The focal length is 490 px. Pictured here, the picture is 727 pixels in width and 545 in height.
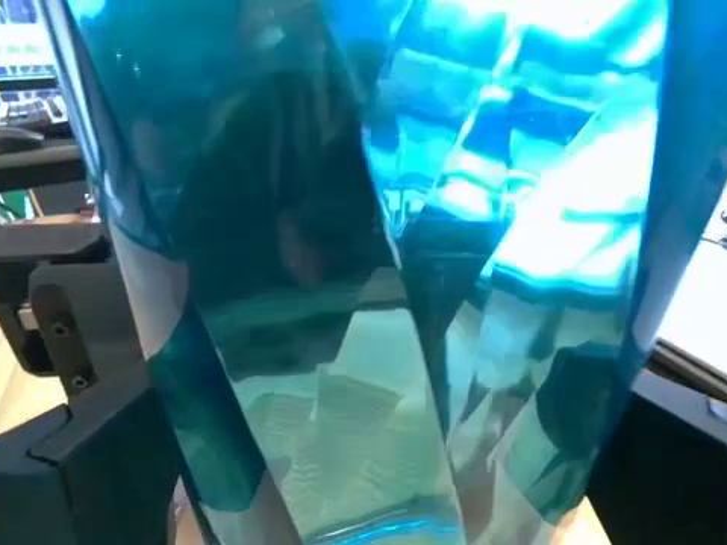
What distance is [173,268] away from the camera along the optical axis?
0.060m

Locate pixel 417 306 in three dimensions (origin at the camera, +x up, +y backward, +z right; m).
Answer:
(-0.004, -0.065, 0.007)

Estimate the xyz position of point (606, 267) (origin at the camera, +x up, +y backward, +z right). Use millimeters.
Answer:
(1, -64, 31)

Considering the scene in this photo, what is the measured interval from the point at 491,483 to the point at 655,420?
0.026 m

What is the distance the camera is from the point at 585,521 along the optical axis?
26.3cm

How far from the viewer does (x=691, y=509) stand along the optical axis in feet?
0.227

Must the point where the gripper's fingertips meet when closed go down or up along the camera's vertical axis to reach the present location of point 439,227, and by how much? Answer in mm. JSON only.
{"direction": "up", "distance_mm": 25}

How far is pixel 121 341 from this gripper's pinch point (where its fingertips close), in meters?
0.069

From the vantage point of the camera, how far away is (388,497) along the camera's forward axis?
76 millimetres

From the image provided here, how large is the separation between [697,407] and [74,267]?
0.133 metres

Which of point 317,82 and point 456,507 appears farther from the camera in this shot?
point 456,507

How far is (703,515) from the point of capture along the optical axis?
0.221 feet

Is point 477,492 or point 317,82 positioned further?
point 477,492

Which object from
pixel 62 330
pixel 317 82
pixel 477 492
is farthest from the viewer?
pixel 62 330

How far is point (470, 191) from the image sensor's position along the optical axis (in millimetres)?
61

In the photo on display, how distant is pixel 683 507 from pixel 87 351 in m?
0.128

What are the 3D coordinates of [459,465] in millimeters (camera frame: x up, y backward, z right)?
(-29, -75, 14)

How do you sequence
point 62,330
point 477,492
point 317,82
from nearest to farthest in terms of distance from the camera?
point 317,82 < point 477,492 < point 62,330

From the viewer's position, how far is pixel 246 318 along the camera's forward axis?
64 mm

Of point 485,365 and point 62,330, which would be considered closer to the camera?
point 485,365

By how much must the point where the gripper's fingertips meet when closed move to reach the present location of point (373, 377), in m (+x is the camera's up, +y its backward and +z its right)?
(0.004, 0.041, -0.002)

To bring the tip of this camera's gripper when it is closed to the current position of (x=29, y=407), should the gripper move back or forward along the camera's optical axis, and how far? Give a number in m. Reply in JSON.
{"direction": "forward", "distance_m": 0.227}

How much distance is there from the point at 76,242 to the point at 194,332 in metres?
0.086

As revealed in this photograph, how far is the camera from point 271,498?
7.6cm

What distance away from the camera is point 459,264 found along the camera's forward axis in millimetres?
64

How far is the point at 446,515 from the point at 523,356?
3.0 centimetres
